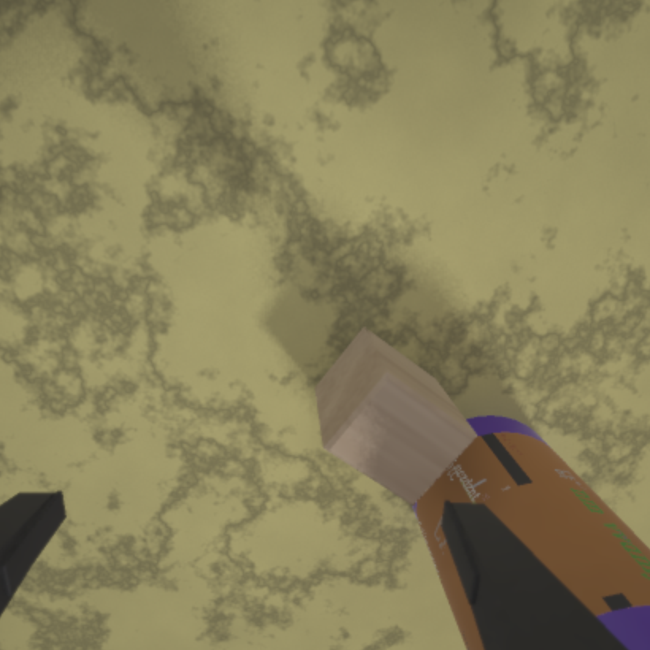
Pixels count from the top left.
**Question:** What depth does the camera see the surface at (202, 126) at, in cm? Use a full sentence.
**Answer:** The photo places the surface at (202, 126) at a depth of 17.6 centimeters.

**Question:** Distance from camera to the block at (389, 417): does it exceed 9 centimeters?
**Answer:** Yes.

**Question:** Looking at this photo, what's the depth of the bottle at (598, 579), in cm? Use a full sentence.
**Answer:** The bottle at (598, 579) appears at a camera distance of 12.7 centimeters.

